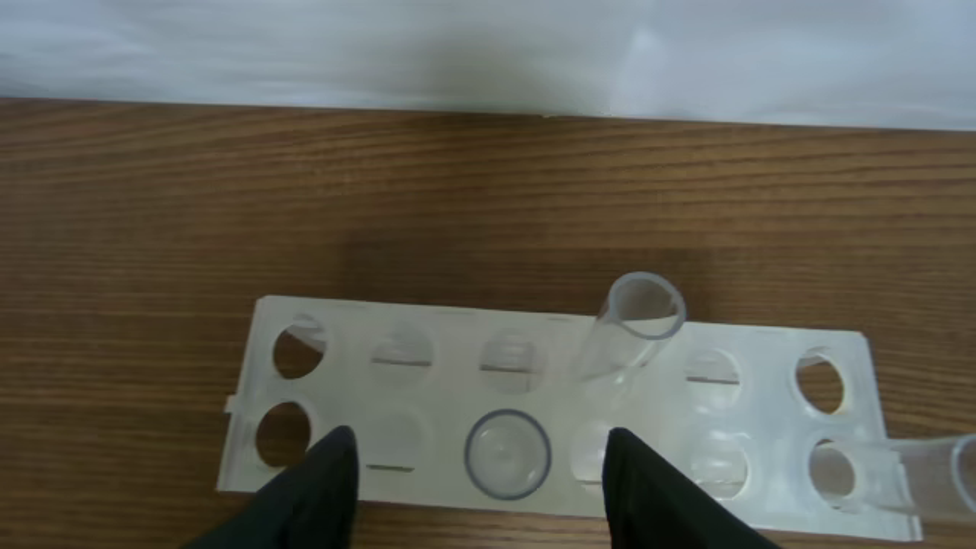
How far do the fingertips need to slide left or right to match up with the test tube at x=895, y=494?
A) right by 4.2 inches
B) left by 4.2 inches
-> A
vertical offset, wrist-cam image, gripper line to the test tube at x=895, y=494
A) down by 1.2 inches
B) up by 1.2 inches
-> A
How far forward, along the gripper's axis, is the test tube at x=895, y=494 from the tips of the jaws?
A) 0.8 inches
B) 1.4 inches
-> A
